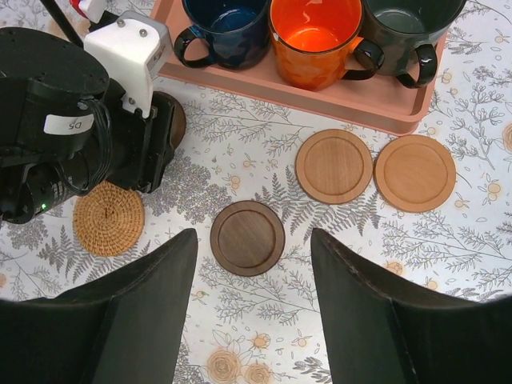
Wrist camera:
Q: How far to the side of the end effector does the tray seen at x=384, y=105 lie in mm? Roughly is fine. Return JSON. Count left as positive.
A: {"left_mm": -148}
Q: If the hand keeps moving straight where it points, how far until the fingertips are level with the tray seen at x=384, y=105 in mm? Roughly is fine. Return JSON.
A: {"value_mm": 231}
